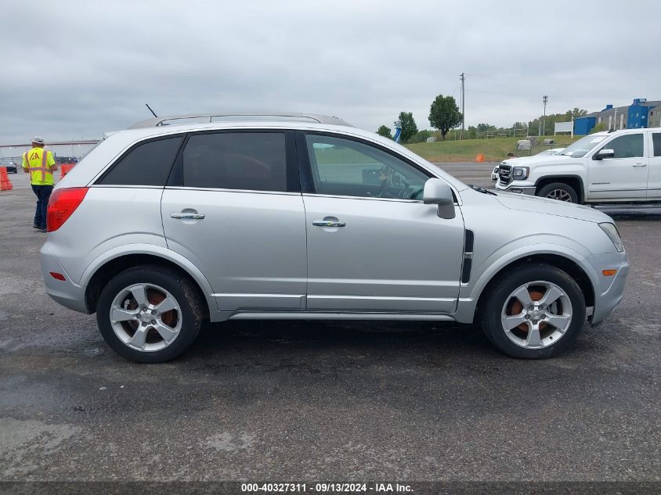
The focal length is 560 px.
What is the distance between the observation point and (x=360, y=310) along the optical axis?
427 cm

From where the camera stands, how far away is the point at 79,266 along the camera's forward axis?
165 inches

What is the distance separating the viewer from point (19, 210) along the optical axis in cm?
1497

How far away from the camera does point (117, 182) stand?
4271 mm

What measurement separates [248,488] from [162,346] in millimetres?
1800

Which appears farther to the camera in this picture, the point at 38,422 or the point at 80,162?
the point at 80,162

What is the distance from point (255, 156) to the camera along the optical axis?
14.1ft

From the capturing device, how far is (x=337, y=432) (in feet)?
10.8

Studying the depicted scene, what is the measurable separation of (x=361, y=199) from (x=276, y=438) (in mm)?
1822

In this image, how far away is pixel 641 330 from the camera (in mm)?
4947

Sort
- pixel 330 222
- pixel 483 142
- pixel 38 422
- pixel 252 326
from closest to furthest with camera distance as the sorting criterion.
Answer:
pixel 38 422
pixel 330 222
pixel 252 326
pixel 483 142

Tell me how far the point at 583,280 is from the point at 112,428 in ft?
11.6

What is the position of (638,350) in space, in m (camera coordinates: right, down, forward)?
(2.46, 0.82, 4.47)

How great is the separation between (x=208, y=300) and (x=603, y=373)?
2950 millimetres

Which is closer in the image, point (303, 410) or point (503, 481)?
point (503, 481)

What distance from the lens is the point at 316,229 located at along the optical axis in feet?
13.4

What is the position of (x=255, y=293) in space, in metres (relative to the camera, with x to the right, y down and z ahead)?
(-0.56, 0.35, 4.23)

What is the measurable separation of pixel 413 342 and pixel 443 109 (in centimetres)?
7387

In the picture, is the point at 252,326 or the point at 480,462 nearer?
the point at 480,462

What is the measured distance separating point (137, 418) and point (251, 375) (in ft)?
2.89

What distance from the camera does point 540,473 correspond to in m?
2.85

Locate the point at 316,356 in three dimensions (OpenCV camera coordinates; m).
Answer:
(-0.11, 0.87, 4.46)

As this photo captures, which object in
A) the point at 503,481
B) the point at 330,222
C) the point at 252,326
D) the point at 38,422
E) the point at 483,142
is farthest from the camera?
the point at 483,142
